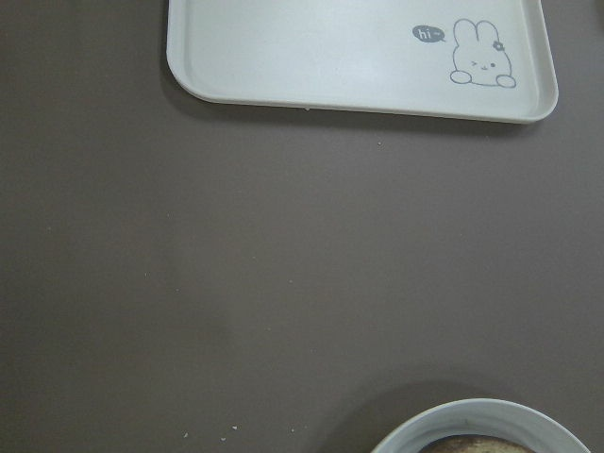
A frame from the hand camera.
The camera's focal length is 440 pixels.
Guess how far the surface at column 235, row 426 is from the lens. Around 26.3 cm.
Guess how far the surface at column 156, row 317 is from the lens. Around 26.9 cm.
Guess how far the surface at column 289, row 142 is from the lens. Around 31.4 cm.
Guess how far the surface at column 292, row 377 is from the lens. Around 27.6 cm.
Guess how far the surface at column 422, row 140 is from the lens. Around 33.6 cm.
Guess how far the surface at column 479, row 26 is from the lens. Around 37.3 cm.
